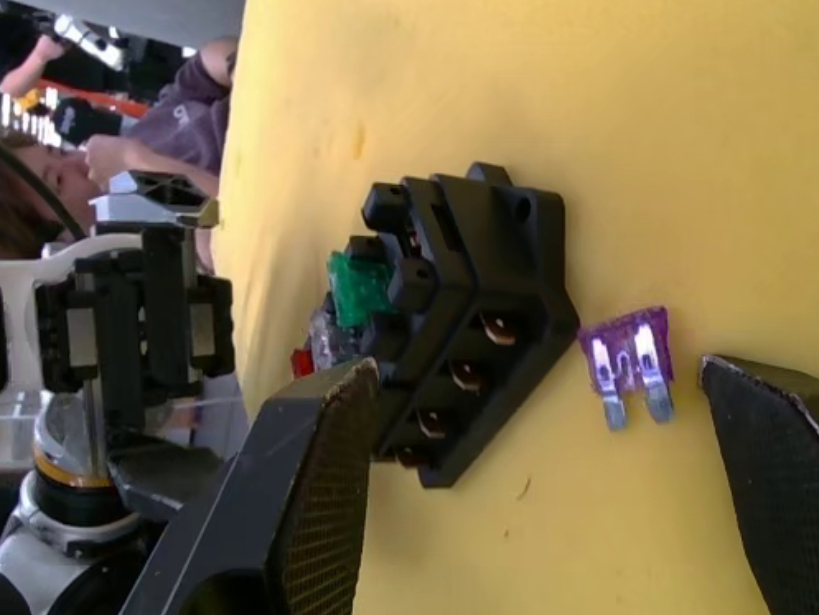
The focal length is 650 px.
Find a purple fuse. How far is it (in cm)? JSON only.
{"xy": [625, 348], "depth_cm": 11.0}
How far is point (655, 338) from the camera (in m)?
0.105
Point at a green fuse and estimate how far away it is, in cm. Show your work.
Position in the image: (358, 282)
Edges: (358, 259), (364, 324)
Size in the image = sqrt((364 - 358)^2 + (324 - 259)^2) = 65 px
Physical size: about 1.5 cm
Depth = focal length * physical size / size in the image = 650 * 1.5 / 65 = 15.0 cm
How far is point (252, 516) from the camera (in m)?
0.062
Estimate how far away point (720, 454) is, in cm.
9.5
